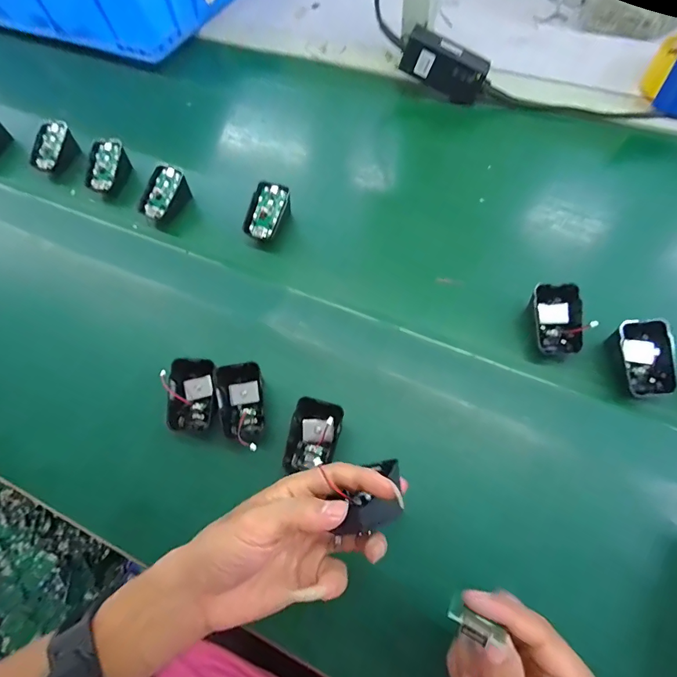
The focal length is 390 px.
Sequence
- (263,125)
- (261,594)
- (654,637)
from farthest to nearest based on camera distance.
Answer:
(263,125), (654,637), (261,594)

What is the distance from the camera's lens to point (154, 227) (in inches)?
20.85

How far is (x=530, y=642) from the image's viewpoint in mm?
219

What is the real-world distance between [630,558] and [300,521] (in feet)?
0.984

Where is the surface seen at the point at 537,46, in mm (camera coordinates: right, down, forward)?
(318, -466, 626)

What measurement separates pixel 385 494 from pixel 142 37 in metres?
0.816

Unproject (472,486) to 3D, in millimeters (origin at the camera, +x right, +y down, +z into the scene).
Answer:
(150, 166, 439)

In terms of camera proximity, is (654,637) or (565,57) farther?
(565,57)

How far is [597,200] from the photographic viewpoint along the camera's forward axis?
63.1cm

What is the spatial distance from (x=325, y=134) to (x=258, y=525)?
59.4cm

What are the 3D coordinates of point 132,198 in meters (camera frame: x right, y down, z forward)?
(-0.293, -0.198, 0.564)

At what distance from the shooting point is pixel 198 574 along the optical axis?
0.783ft

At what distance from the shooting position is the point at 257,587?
0.257m

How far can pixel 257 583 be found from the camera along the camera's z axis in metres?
0.257

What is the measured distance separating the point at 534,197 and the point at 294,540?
651mm

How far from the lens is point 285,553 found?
0.269 metres

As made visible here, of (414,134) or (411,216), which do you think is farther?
(411,216)

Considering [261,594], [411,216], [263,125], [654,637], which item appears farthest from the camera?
[411,216]

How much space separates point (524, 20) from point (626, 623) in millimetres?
832

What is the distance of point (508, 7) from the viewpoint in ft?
2.222

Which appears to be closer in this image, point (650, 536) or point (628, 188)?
point (650, 536)

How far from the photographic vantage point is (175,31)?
669mm

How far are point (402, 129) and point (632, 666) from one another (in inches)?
26.98
